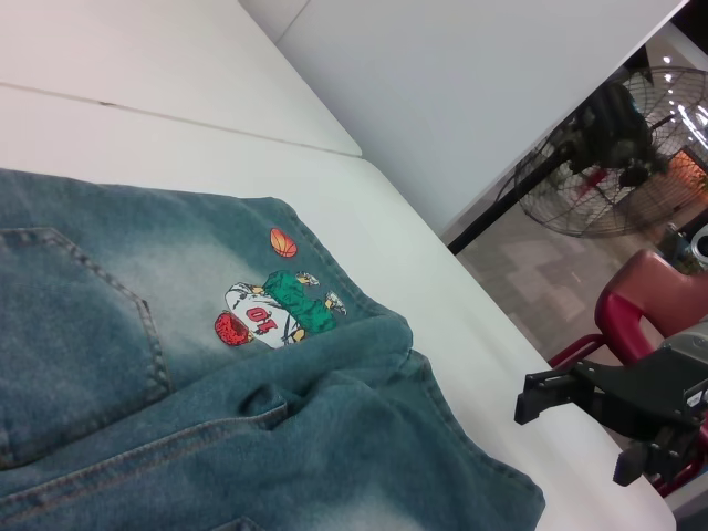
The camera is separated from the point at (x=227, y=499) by 29 cm.
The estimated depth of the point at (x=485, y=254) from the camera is 325 cm.
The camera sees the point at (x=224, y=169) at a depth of 57 cm.
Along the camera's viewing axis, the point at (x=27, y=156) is 40 cm out.
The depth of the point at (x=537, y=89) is 86 cm.
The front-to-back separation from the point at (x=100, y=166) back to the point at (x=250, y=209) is 8 cm.
